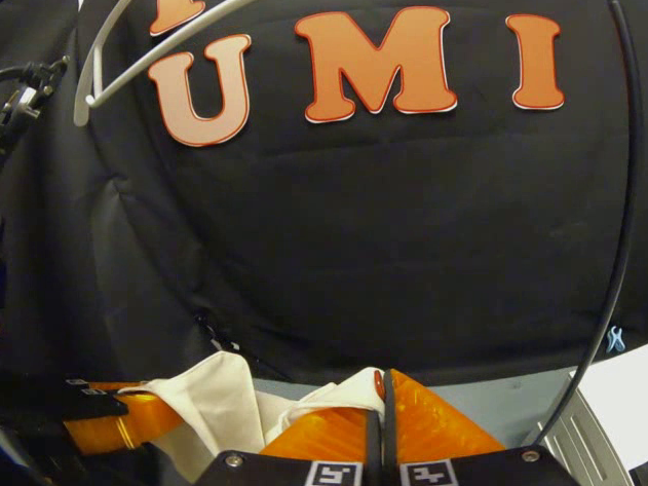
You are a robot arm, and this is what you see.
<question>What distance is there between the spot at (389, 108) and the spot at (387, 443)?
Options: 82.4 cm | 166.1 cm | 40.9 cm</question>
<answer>82.4 cm</answer>
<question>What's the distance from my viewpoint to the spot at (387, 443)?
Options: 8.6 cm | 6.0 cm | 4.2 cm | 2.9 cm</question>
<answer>8.6 cm</answer>
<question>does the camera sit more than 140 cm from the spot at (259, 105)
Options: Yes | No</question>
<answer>No</answer>
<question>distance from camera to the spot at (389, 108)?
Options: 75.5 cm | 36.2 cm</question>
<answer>75.5 cm</answer>
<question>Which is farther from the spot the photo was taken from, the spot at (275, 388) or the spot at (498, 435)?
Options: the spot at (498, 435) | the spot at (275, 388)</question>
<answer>the spot at (275, 388)</answer>
